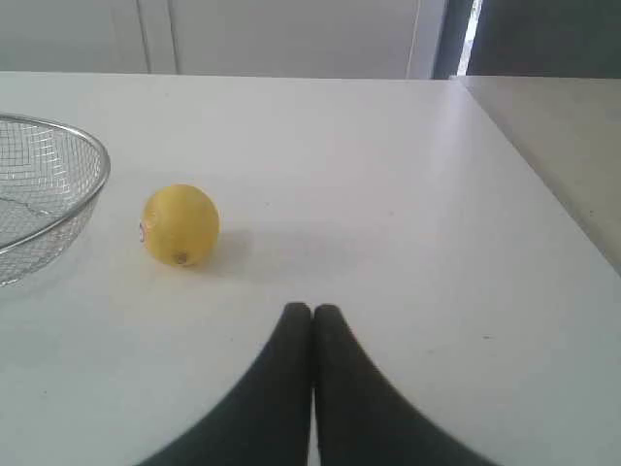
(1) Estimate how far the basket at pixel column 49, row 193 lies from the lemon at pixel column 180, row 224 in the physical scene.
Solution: 16.5 centimeters
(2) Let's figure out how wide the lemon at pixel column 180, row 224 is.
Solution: 5.6 centimeters
